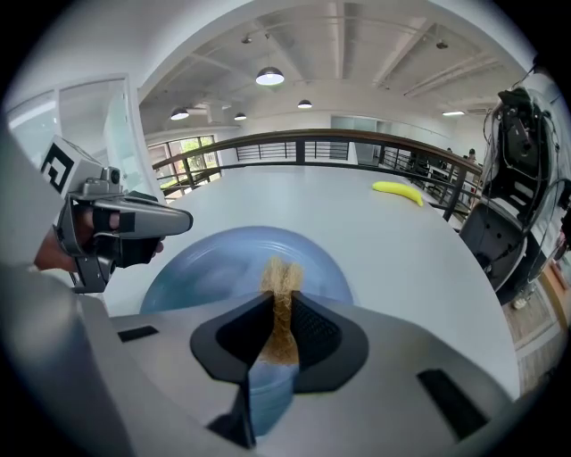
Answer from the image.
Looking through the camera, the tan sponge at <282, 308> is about 10.0 centimeters away.
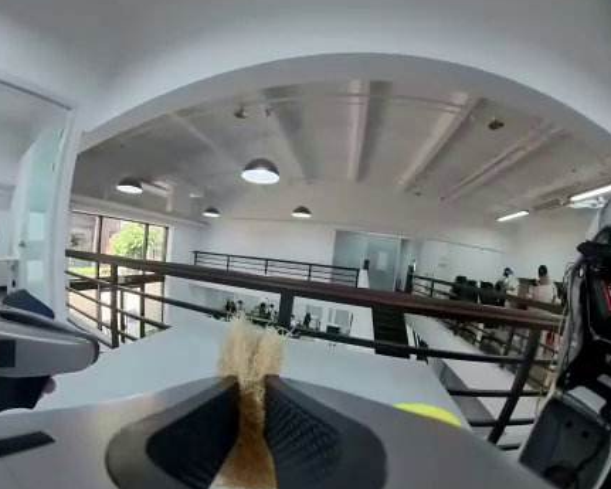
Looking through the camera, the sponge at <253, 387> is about 9.4 centimeters away.
